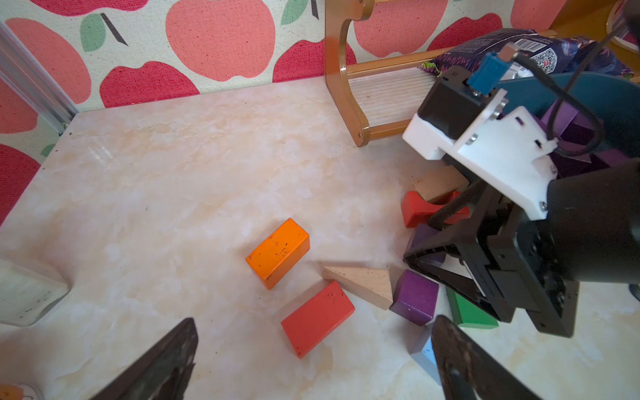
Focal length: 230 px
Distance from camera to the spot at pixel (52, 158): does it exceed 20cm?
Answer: Yes
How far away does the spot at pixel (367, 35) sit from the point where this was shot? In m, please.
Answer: 0.417m
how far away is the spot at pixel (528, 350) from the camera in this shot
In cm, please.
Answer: 20.1cm
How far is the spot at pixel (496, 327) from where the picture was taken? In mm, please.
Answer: 199mm
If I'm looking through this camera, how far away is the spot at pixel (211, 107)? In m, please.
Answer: 0.404m
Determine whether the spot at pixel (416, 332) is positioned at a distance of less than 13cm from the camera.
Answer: No
